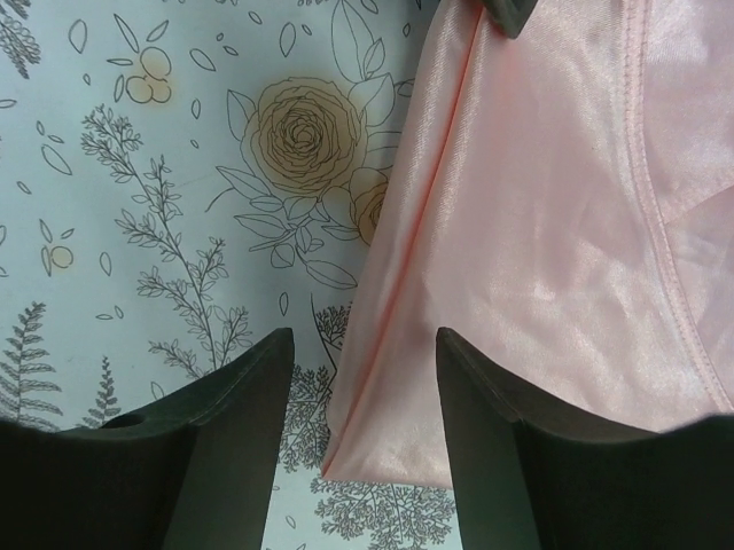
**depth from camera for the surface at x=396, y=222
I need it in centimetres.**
15.3

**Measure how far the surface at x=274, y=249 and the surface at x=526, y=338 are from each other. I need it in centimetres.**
10.4

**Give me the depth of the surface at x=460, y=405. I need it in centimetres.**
10.8

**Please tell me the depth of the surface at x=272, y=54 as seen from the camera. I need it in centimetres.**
14.4

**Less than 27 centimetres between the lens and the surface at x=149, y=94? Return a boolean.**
True

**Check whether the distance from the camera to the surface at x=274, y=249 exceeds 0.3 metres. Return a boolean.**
False

